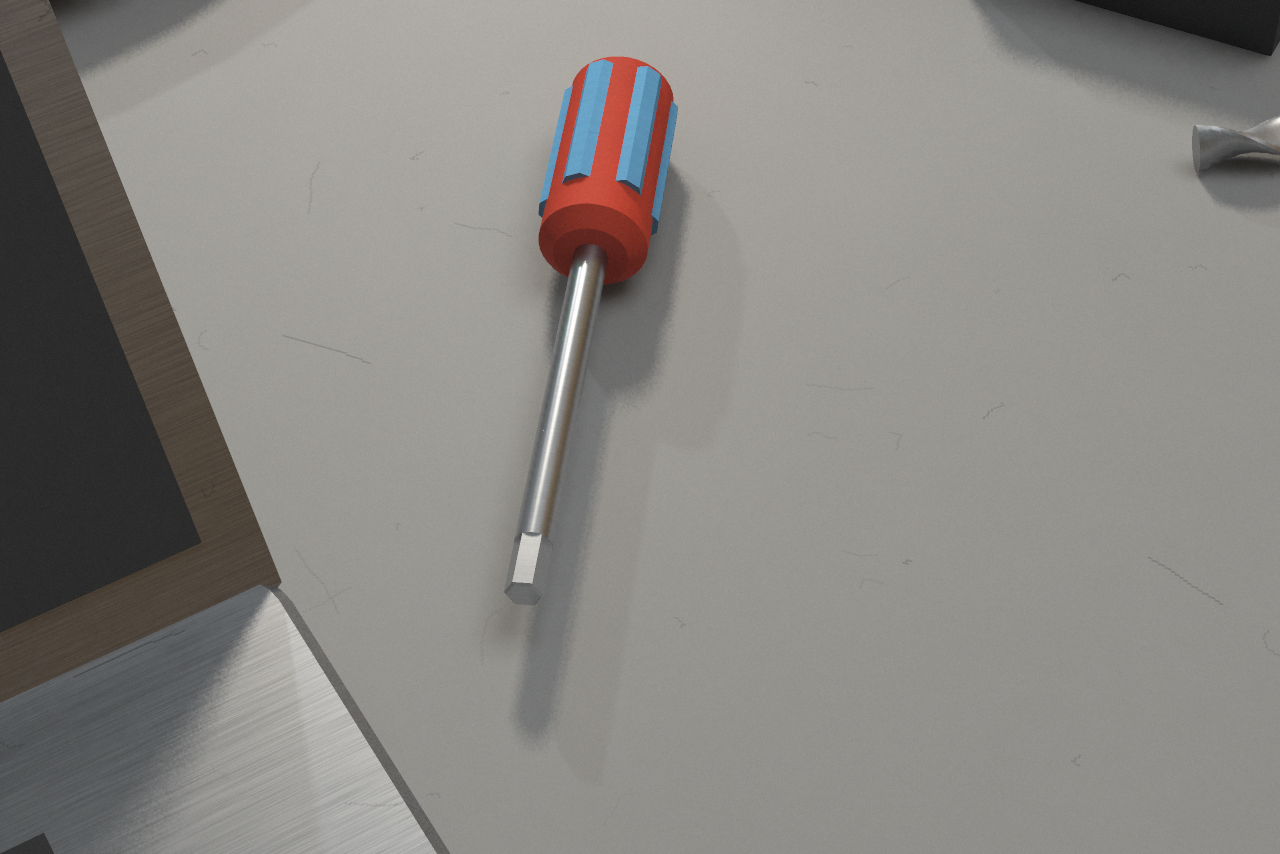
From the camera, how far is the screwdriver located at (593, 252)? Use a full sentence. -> The screwdriver located at (593, 252) appears at a camera distance of 39.4 cm.
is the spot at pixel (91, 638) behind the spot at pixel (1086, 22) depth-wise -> no
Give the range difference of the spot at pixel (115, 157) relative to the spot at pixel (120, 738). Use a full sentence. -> The range offset of the spot at pixel (115, 157) beyond the spot at pixel (120, 738) is 10.6 cm.
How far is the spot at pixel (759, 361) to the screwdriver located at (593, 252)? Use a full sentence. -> From the spot at pixel (759, 361) to the screwdriver located at (593, 252) it is 3.4 cm.
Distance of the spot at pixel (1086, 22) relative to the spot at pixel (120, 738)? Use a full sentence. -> The estimated distance from the spot at pixel (1086, 22) to the spot at pixel (120, 738) is 23.9 cm.
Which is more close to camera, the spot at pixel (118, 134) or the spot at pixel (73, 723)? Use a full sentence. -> Of the spot at pixel (118, 134) and the spot at pixel (73, 723), the camera is closer to the spot at pixel (73, 723).
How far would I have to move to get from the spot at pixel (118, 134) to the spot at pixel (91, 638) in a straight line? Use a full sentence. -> The estimated distance from the spot at pixel (91, 638) to the spot at pixel (118, 134) is 13.5 cm.
